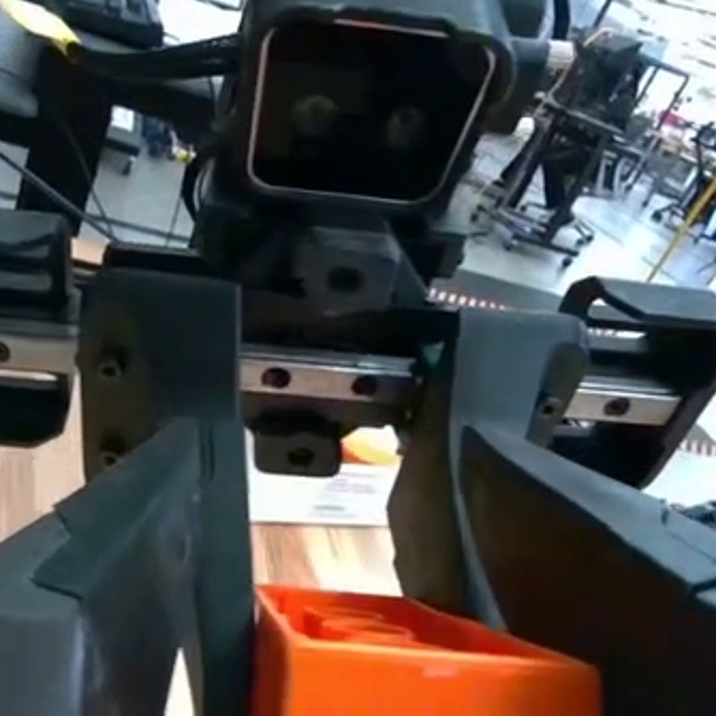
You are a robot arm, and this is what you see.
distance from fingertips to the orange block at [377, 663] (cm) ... 4.4
